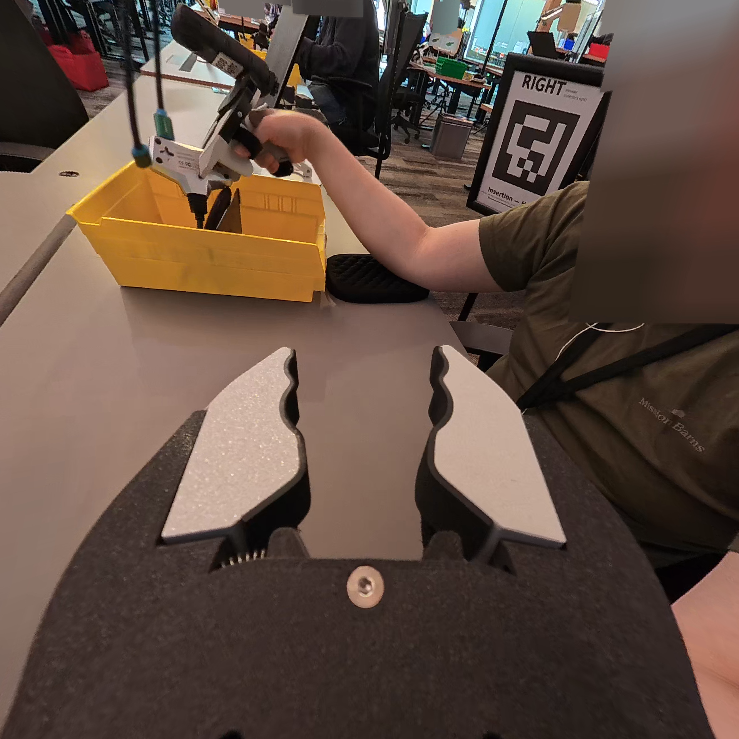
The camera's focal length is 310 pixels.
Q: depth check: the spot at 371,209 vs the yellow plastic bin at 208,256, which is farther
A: the spot at 371,209
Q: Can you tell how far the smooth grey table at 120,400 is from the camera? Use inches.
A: 12.6 in
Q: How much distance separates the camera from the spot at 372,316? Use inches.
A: 19.2 in
